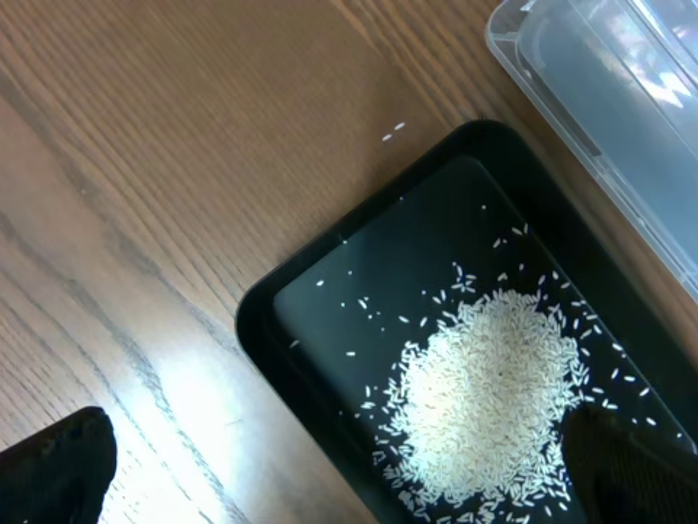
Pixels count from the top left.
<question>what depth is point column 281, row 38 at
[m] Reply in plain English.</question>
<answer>Point column 281, row 38 has a depth from the camera of 0.291 metres.</answer>
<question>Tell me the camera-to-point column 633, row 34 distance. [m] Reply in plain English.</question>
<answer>Point column 633, row 34 is at a depth of 0.299 metres.</answer>
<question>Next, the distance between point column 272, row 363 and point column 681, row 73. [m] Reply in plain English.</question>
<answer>The segment joining point column 272, row 363 and point column 681, row 73 has a length of 0.312 metres.</answer>
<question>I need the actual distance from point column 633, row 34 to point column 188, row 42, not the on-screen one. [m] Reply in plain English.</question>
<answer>The estimated distance from point column 188, row 42 to point column 633, row 34 is 0.278 metres.</answer>
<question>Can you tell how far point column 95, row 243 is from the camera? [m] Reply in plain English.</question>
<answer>Point column 95, row 243 lies at roughly 0.281 metres from the camera.</answer>
